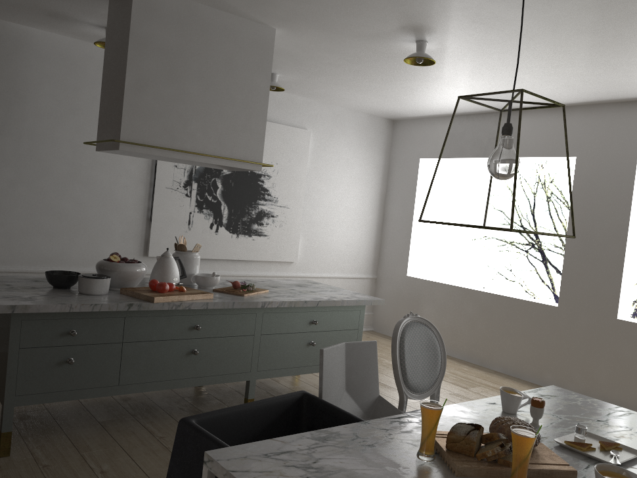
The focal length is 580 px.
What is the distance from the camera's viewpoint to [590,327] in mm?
4644

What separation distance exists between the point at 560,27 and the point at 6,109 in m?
3.69

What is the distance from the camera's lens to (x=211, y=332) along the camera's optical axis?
3.26m

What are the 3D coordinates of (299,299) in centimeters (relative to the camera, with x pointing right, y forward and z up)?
(-12, 357, -37)

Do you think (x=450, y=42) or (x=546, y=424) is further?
(x=450, y=42)

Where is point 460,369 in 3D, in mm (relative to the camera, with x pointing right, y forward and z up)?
(1266, 5203, -1166)

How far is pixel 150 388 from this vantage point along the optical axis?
3.07 m

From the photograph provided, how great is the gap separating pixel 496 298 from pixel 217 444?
4149mm

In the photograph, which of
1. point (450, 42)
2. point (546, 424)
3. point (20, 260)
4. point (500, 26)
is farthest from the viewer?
point (20, 260)

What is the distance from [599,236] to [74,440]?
3.99 metres

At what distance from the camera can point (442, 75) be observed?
4340 millimetres

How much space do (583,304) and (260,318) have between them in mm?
2783

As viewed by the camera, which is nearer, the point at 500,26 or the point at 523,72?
the point at 500,26

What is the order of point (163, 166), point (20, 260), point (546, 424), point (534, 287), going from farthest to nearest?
point (534, 287) > point (163, 166) > point (20, 260) > point (546, 424)

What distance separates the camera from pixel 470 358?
5.53 metres

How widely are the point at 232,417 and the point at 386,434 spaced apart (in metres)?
0.51

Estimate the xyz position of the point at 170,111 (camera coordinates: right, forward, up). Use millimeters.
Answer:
(-831, 3273, 713)

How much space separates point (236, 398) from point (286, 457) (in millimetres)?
2280

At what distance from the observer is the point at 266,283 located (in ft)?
13.5

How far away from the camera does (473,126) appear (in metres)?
1.57

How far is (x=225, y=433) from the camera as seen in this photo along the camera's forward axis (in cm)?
190

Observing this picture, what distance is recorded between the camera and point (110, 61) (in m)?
3.31

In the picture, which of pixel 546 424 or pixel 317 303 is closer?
pixel 546 424
